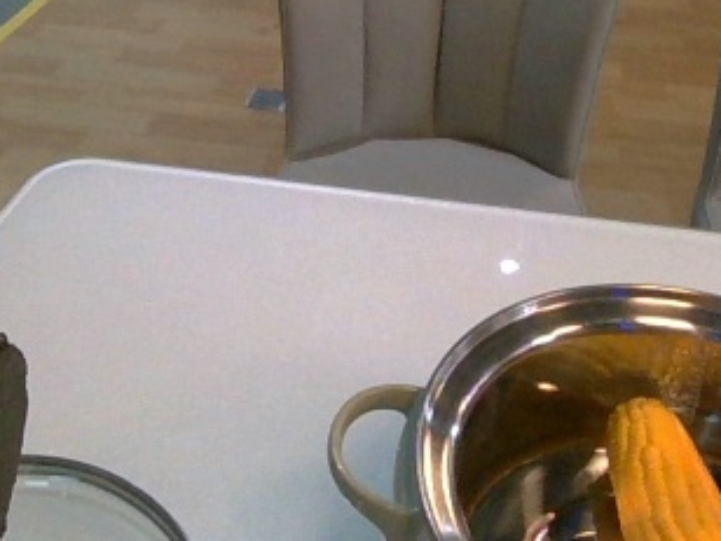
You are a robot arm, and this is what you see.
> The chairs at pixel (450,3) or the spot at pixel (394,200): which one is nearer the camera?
The spot at pixel (394,200).
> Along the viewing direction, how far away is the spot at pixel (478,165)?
Approximately 143.7 cm.
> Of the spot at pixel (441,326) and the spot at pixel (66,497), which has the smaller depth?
The spot at pixel (66,497).
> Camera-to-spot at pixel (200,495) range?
Approximately 54.7 cm.
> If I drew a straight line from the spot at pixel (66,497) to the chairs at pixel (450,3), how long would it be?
Approximately 106.4 cm.
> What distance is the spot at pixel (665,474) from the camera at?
Approximately 43.9 cm.
